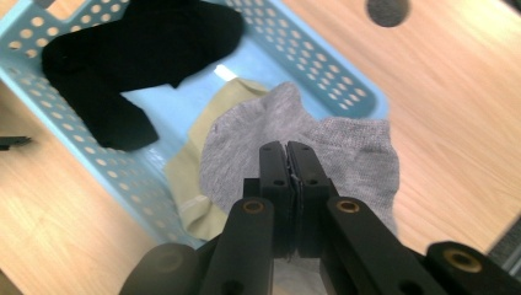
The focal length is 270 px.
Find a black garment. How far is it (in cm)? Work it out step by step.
Location: (138, 52)
Opposite edges: (69, 103), (239, 40)
Apparent size = √((239 - 69)² + (103 - 40)²) = 181 px
Real size ≈ 18.9 cm
Distance = focal length × real size / apparent size = 270 × 18.9 / 181 = 28.2 cm
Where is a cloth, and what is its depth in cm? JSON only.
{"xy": [203, 218], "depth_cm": 26.5}
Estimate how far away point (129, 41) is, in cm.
29.7
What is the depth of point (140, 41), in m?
0.297
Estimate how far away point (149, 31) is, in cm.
29.7
